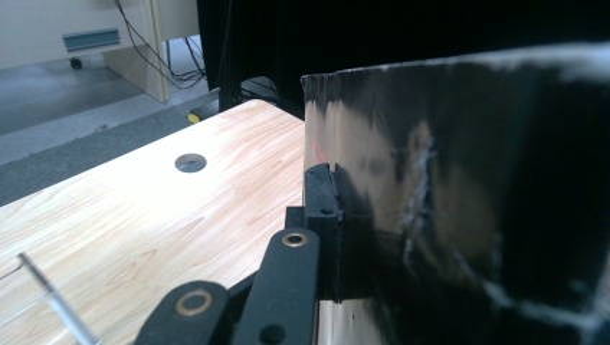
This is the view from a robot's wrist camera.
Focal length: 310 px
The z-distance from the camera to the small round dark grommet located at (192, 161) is 51 centimeters.
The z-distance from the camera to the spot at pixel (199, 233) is 41 centimeters.
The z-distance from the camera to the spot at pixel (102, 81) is 177 centimeters.
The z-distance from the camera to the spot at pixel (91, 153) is 132 centimeters.
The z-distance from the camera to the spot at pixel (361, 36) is 130 centimeters.
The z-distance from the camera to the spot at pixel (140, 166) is 49 centimeters.
